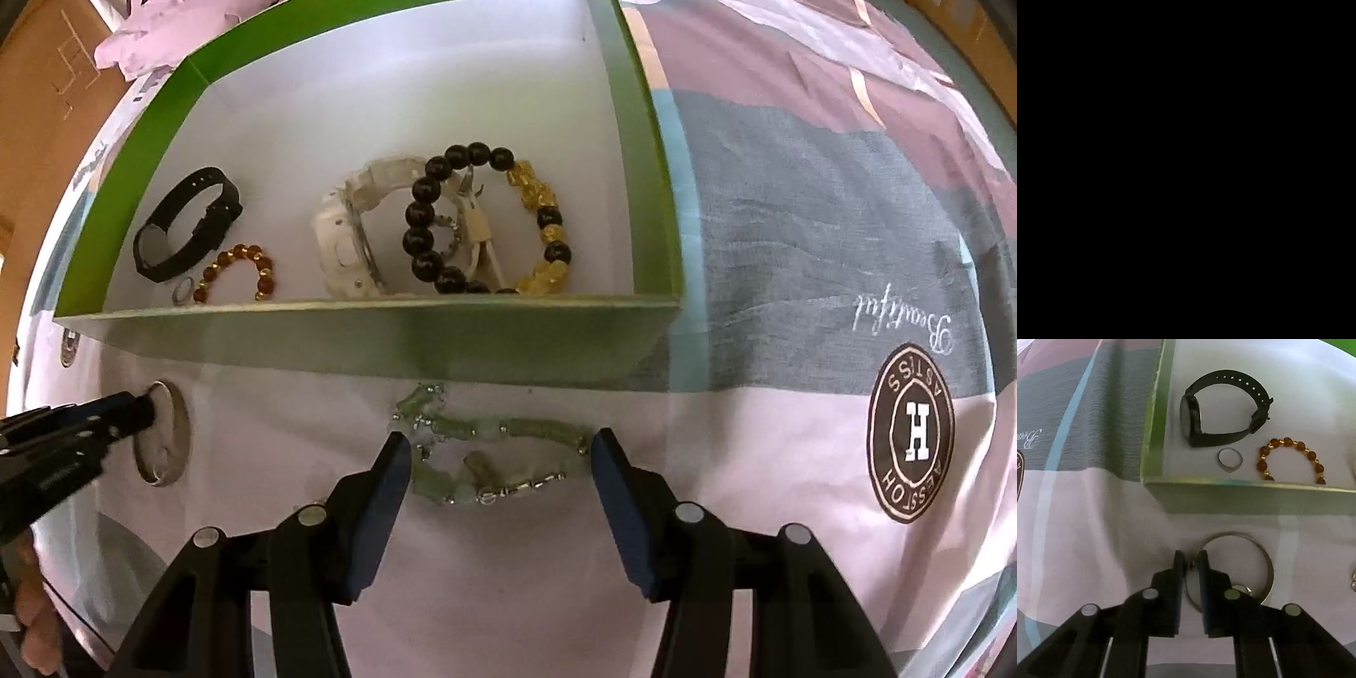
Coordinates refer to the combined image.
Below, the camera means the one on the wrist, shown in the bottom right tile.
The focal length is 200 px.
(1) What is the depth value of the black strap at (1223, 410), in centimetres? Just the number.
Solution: 14
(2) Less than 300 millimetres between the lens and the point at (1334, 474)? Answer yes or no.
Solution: yes
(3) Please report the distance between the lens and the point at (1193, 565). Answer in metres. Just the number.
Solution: 0.12
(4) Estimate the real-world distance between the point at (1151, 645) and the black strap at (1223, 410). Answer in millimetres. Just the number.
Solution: 188
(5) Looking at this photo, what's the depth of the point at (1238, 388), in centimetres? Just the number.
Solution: 15
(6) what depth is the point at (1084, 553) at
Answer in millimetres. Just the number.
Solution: 126
